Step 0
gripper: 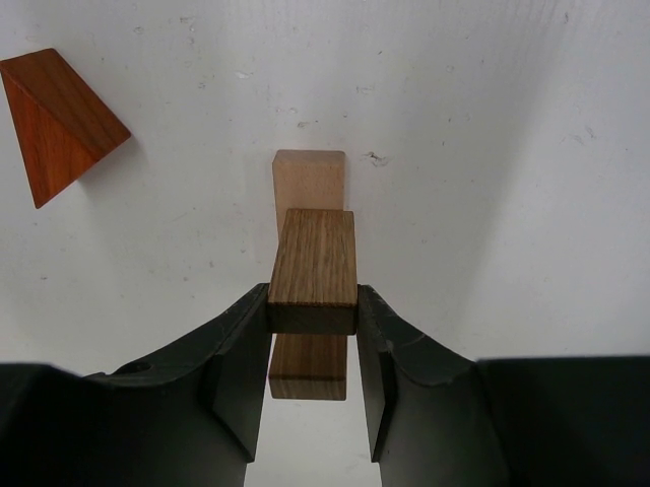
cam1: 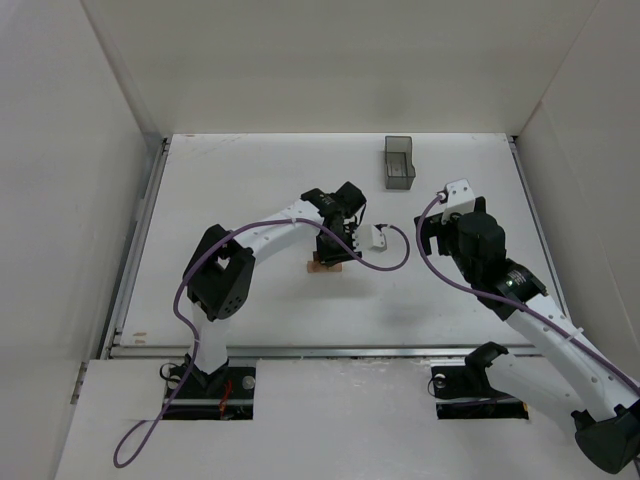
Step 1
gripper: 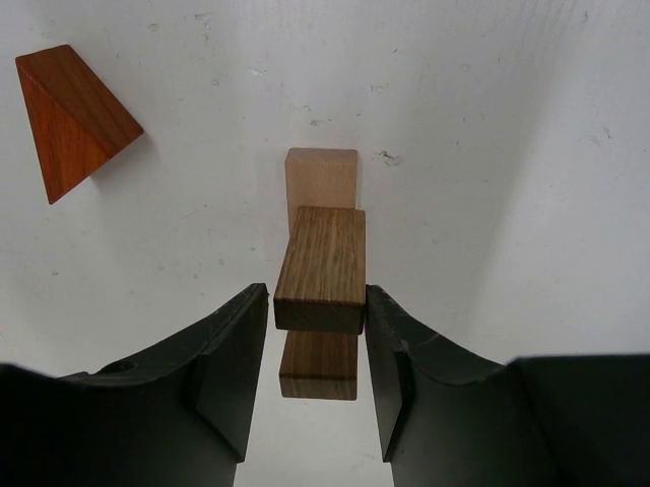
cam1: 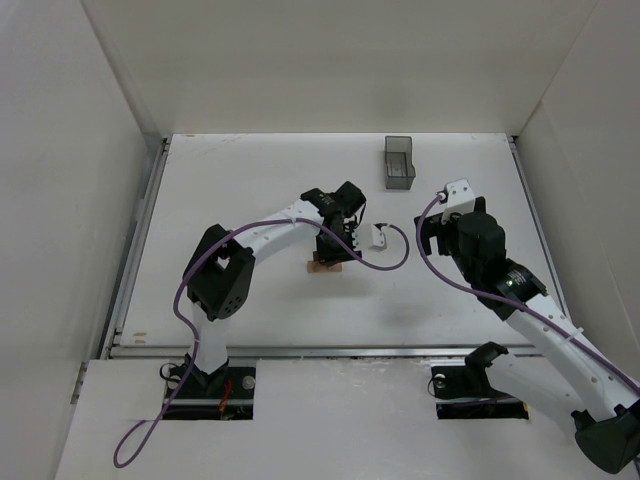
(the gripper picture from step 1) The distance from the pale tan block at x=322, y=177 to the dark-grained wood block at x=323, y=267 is 4.3 centimetres.
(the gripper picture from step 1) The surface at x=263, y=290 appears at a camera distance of 14.4 centimetres.
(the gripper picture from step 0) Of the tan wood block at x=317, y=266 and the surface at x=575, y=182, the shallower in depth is the tan wood block at x=317, y=266.
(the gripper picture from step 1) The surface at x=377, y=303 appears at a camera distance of 11.8 centimetres.
